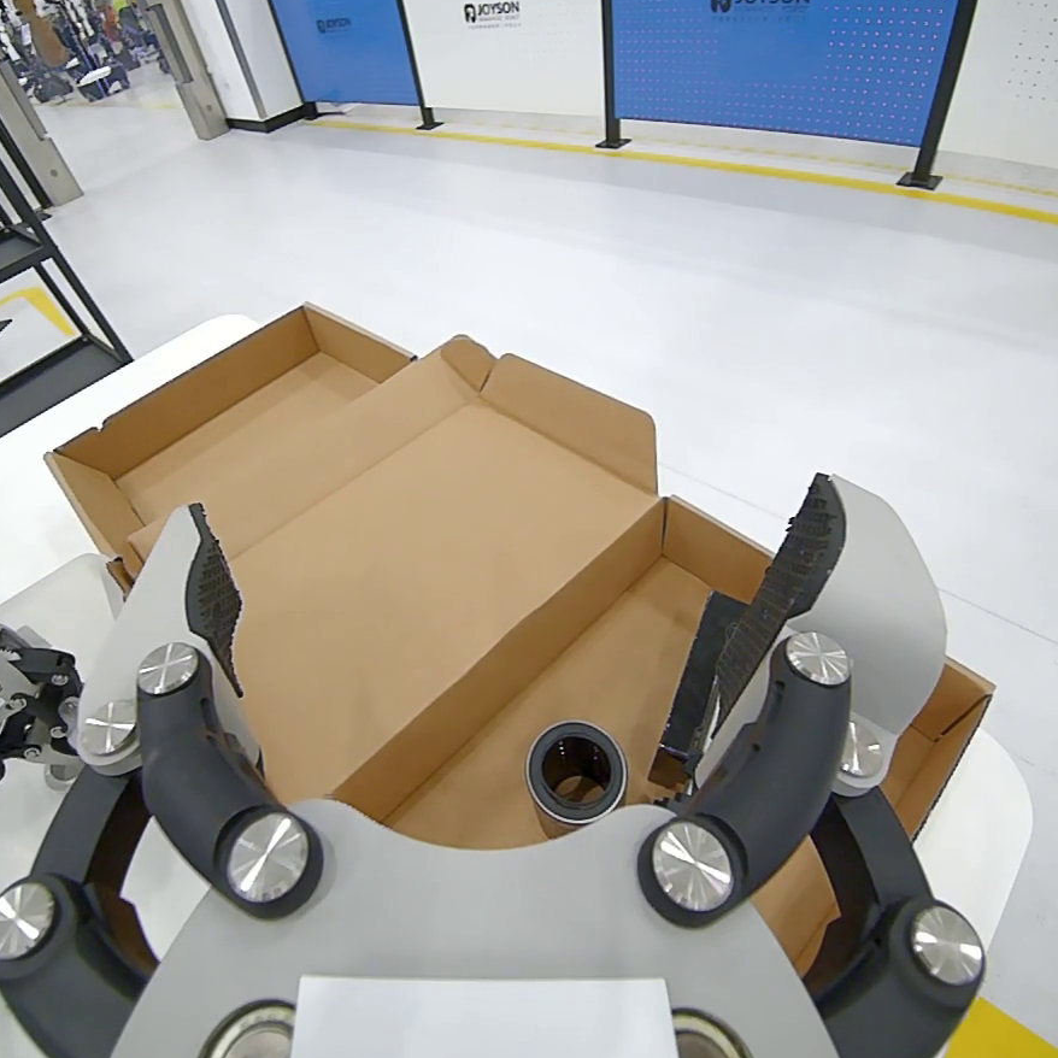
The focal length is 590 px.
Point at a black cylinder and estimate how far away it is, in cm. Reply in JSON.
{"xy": [574, 770], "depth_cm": 32.3}
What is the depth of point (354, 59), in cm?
337.0
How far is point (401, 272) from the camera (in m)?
2.27
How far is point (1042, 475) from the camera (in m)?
1.18
